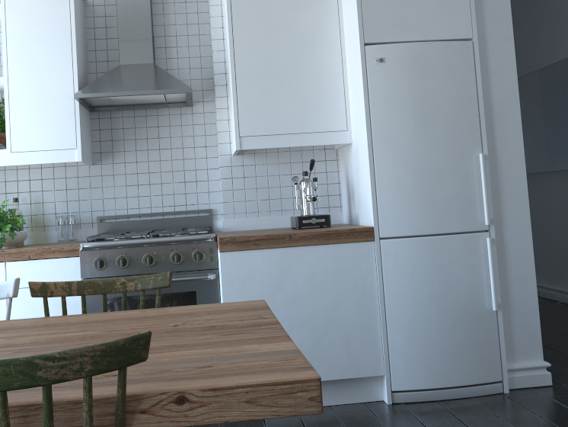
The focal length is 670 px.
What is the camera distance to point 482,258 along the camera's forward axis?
3.47 m

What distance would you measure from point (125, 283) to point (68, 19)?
2044 millimetres

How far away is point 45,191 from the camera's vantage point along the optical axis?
4015mm

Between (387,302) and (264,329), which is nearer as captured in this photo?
(264,329)

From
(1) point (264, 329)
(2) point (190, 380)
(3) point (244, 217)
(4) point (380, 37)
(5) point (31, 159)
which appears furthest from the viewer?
(3) point (244, 217)

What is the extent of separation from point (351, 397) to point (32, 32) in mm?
2603

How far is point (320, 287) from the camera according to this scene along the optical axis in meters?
3.38

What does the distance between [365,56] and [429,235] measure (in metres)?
0.98

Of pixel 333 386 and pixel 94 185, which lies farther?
pixel 94 185

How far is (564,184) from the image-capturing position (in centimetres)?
584

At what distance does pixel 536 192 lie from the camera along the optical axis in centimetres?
633

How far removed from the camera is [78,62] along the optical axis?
3701 mm

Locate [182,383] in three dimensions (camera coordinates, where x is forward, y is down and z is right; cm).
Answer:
(122, 30, -18)

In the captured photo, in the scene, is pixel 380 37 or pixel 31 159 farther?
pixel 31 159

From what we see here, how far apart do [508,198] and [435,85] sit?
2.35 feet

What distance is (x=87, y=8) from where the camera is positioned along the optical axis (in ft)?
13.2

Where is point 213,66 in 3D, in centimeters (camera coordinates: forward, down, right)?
(400, -89, -43)

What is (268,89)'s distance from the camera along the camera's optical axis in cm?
366

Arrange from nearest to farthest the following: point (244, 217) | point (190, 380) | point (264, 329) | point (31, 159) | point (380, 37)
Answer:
point (190, 380)
point (264, 329)
point (380, 37)
point (31, 159)
point (244, 217)

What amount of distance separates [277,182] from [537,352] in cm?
169

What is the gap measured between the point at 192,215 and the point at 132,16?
1.25 meters

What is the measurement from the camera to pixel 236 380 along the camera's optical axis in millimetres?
1213

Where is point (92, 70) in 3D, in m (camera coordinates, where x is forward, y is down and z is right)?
(4.04, -0.88, -1.18)
